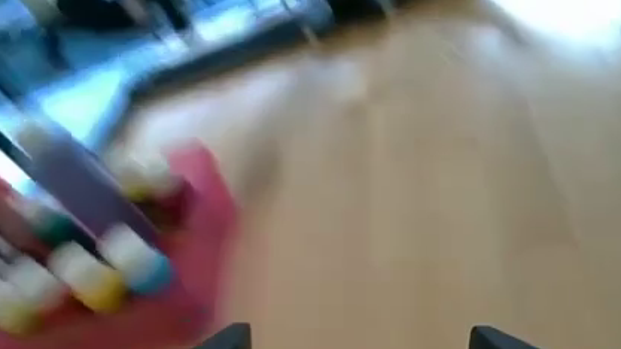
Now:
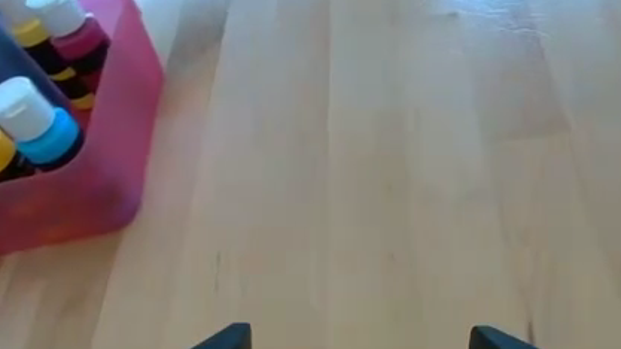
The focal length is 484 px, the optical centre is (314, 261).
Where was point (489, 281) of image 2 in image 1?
out of view
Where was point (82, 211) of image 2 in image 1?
[171, 327]
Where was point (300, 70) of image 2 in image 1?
[344, 198]
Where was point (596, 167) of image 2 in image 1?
[600, 272]
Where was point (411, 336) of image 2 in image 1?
out of view
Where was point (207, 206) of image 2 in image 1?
[270, 318]
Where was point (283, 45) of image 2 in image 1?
[330, 177]
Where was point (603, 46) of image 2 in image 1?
[603, 163]
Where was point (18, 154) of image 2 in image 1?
[125, 285]
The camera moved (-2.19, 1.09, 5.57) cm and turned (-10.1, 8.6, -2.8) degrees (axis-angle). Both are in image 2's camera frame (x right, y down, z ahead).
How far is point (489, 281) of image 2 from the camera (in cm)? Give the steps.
Same point in image 1: out of view, so can't triangulate
Depth by eye ~ 24.1 cm
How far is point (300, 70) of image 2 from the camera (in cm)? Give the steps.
Same point in image 1: (344, 198)
Lens distortion: small
With the camera's turn undone = (344, 198) rotated by (10.1, -8.6, 2.8) degrees = (276, 108)
Disparity in y = 108 - 70 = 38 px
Pixels from centre = 108 - 261 = -153 px
Depth = (focal length * move down - pixels from centre * move ahead) / disparity = (484 * 1.09 - (-153) * 5.57) / 38 = (527.56 - (-852.21)) / 38 = 1379.77 / 38 = 36.3 cm
